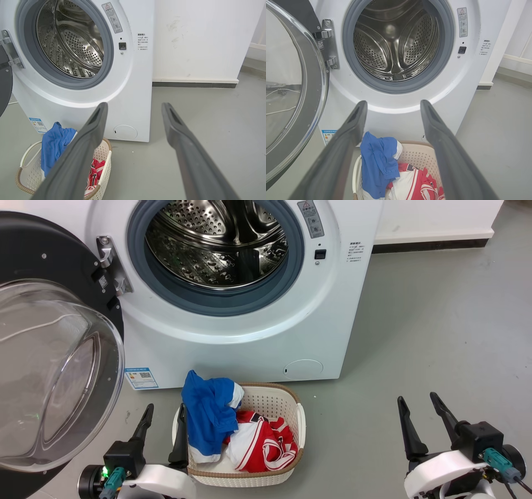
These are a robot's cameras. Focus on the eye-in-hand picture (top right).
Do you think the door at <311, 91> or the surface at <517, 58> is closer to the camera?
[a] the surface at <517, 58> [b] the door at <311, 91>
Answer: [b] the door at <311, 91>
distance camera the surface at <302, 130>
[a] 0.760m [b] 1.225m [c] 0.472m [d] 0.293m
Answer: [d] 0.293m
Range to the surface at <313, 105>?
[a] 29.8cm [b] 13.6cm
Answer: [a] 29.8cm
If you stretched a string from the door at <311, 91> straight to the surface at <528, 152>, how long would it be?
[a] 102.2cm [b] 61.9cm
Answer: [a] 102.2cm
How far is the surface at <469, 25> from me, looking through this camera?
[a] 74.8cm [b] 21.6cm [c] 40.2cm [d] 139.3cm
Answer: [c] 40.2cm
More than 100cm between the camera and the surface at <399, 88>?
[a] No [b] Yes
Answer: [a] No
